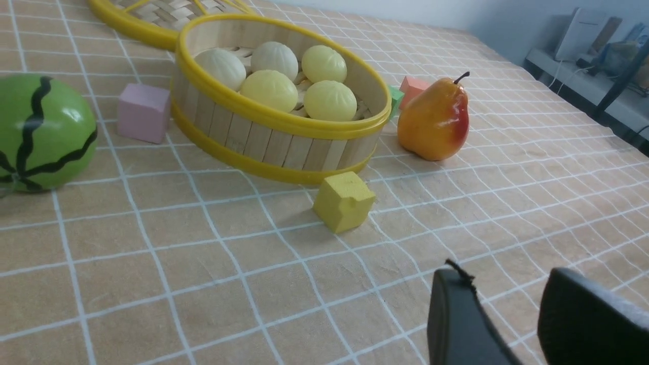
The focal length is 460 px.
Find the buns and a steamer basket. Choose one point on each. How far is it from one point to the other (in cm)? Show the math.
Buns: at (268, 89), depth ≈ 42.2 cm
Steamer basket: at (274, 147), depth ≈ 39.9 cm
Gap across the image ≈ 5.6 cm
Depth gap = 42.2 - 39.9 = 2.3 cm
Distance = √(gap across the image² + depth gap²) = √(5.6² + 2.3²) = 6.1 cm
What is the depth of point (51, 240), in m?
0.29
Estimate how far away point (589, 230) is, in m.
0.54
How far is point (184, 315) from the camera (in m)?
0.28
